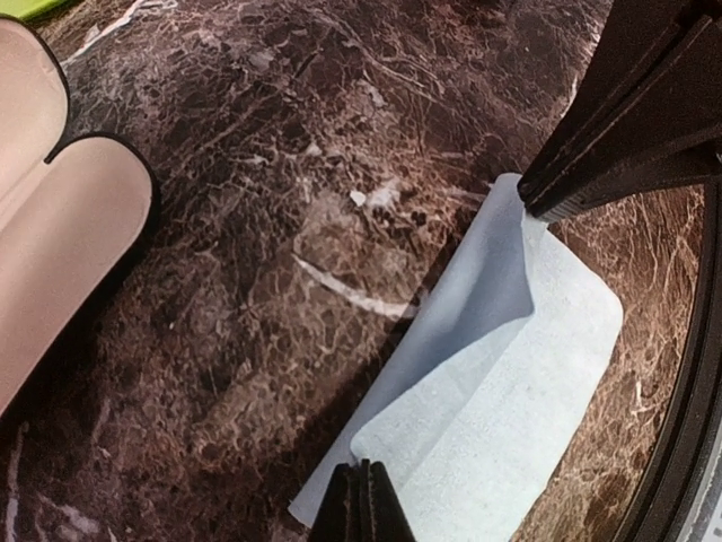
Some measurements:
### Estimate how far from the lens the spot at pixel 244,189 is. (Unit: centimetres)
13.0 centimetres

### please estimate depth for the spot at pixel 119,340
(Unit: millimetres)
112 millimetres

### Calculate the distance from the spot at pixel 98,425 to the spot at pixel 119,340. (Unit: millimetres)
30 millimetres

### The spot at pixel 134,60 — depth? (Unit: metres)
0.137 metres

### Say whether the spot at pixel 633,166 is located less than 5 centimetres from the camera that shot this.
no

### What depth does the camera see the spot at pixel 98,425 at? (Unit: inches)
4.1 inches

